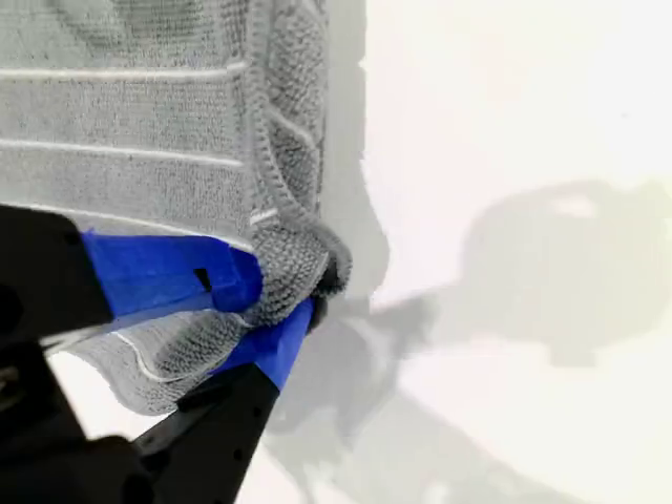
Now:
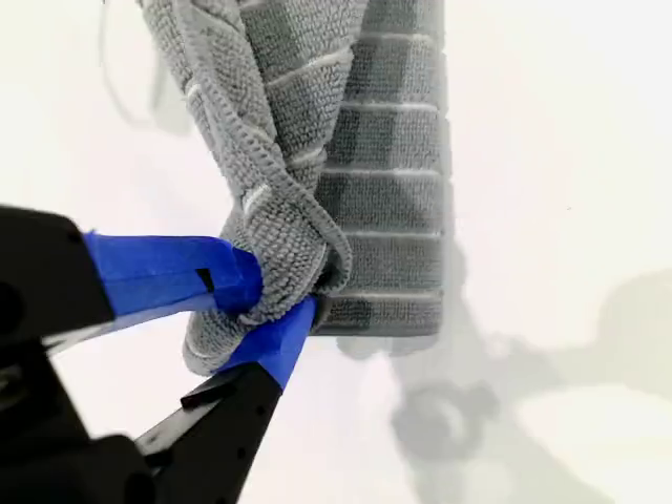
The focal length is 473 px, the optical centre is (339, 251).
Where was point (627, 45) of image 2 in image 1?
out of view
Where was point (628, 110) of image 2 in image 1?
out of view
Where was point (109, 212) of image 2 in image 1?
out of view
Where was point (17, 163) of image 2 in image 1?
out of view
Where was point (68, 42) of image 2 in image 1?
out of view
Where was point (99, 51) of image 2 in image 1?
out of view
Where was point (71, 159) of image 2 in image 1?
out of view
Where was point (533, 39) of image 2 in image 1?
out of view
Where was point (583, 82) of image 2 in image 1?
out of view
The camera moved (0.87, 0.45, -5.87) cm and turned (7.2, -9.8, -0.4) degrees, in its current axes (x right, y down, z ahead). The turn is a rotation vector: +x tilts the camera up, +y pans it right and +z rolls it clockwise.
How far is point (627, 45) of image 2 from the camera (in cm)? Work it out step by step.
In image 1: out of view, so can't triangulate
Estimated depth ≈ 15.6 cm
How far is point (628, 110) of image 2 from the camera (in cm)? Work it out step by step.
In image 1: out of view, so can't triangulate
Estimated depth ≈ 16.0 cm
